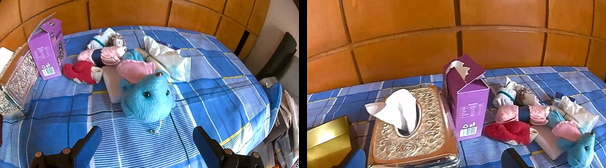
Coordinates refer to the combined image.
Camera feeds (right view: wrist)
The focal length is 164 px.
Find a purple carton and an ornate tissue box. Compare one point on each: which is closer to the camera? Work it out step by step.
Purple carton: pixel (466, 101), depth ≈ 26.3 cm
Ornate tissue box: pixel (413, 141), depth ≈ 19.7 cm
Compare the depths: 19.7 < 26.3
Answer: ornate tissue box
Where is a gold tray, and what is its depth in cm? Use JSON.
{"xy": [309, 154], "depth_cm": 31.2}
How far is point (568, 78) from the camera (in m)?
0.484
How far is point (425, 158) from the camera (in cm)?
17.7
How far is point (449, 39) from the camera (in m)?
0.530
